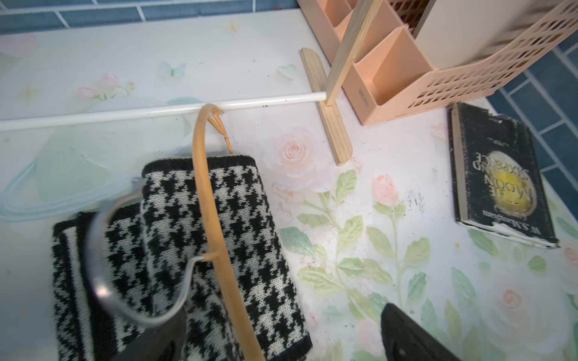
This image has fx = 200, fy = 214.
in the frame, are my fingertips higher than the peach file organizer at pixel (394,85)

No.

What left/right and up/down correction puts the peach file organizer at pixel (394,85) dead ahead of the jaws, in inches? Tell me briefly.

That's 7.1 inches right and 3.4 inches up.

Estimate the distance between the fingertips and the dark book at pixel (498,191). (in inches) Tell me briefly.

Looks like 16.4 inches.

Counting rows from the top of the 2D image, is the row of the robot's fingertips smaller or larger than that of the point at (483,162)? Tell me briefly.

The row number is larger for the robot's fingertips.

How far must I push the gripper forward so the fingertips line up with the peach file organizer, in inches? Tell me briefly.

Roughly 11.8 inches.

